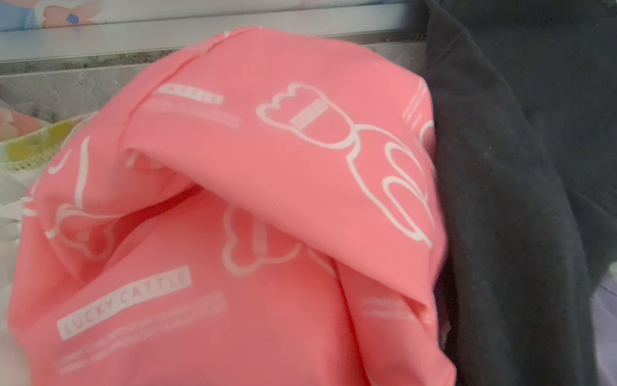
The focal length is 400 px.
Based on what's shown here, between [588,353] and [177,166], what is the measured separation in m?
0.136

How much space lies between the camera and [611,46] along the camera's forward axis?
13.67 inches

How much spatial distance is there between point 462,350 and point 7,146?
0.582 ft

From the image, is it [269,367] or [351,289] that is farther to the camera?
[351,289]

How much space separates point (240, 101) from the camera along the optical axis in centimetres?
11.2

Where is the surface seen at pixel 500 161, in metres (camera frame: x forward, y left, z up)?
(0.173, -0.070, 0.011)

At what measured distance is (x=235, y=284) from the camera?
0.106 m

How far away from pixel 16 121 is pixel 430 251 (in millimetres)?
181

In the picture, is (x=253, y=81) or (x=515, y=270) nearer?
(x=253, y=81)

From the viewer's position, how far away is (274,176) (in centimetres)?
10.2

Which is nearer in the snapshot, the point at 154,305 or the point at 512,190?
the point at 154,305

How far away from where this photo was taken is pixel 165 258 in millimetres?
104

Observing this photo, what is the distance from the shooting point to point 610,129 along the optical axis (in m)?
0.327

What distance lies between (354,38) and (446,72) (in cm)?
9.8

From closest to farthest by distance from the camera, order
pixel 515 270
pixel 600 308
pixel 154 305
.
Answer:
pixel 154 305 < pixel 515 270 < pixel 600 308

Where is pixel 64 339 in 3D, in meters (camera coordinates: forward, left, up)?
(0.100, 0.069, -0.039)

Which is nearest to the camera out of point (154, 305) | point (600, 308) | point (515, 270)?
point (154, 305)

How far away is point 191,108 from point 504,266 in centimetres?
11.0

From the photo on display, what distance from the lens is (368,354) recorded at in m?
0.114

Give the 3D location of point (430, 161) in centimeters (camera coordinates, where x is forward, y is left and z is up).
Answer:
(17.0, -4.5, 1.1)

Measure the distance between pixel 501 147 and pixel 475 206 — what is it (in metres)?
0.033

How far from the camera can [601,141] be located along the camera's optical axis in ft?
1.052

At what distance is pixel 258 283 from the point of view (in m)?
0.108
